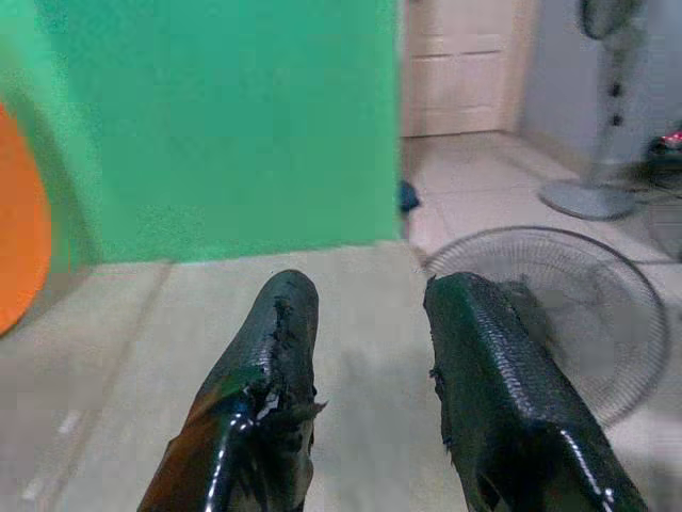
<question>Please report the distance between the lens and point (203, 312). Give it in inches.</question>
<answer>Somewhere near 13.6 inches.</answer>
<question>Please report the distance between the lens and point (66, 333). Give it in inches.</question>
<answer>Somewhere near 13.1 inches.</answer>
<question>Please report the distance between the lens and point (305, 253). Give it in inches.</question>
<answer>Somewhere near 16.0 inches.</answer>
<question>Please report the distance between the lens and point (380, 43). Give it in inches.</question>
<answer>Somewhere near 12.0 inches.</answer>
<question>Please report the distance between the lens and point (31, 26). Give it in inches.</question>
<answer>Somewhere near 11.6 inches.</answer>
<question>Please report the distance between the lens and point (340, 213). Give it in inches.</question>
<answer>Somewhere near 15.3 inches.</answer>
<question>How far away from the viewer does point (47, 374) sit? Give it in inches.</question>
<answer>The depth is 11.8 inches.</answer>
